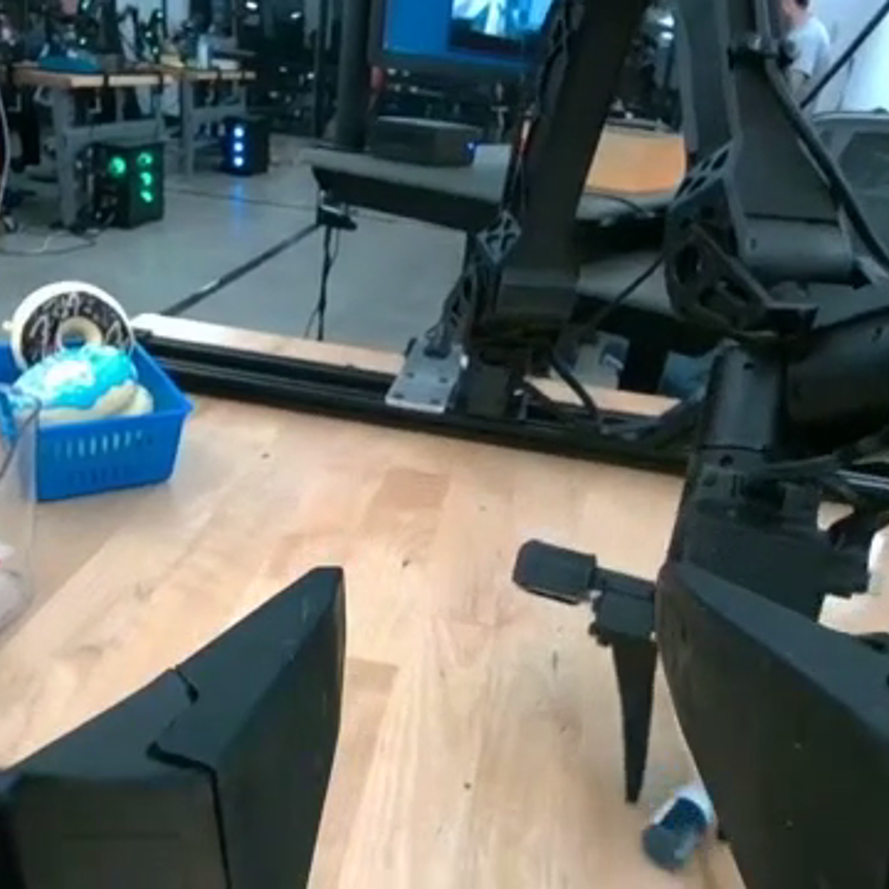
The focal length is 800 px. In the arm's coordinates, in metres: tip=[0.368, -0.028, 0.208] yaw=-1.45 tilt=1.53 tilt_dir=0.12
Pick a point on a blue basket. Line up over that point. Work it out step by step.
Blue basket: at (90, 413)
Where the gripper would land: below the picture
Error right in the picture ≈ -0.203 m
Error up in the picture ≈ 0.367 m
Picture right, in the arm's axes = (cos(yaw), sin(yaw)) = (cos(-1.45), sin(-1.45)) = (0.121, -0.993)
Picture up, in the arm's axes = (-sin(yaw), cos(yaw)) = (0.993, 0.121)
Move = error right × picture right + error up × picture up = -0.203 × (0.121, -0.993) + 0.367 × (0.993, 0.121) = (0.340, 0.246) m
Target = tip + move = (0.368, -0.028) + (0.340, 0.246) = (0.708, 0.218) m
Distance to move = √(0.340² + 0.246²) = 0.420 m
Lined up before the move (within 0.02 m)? 0.420 ≥ 0.02, so no
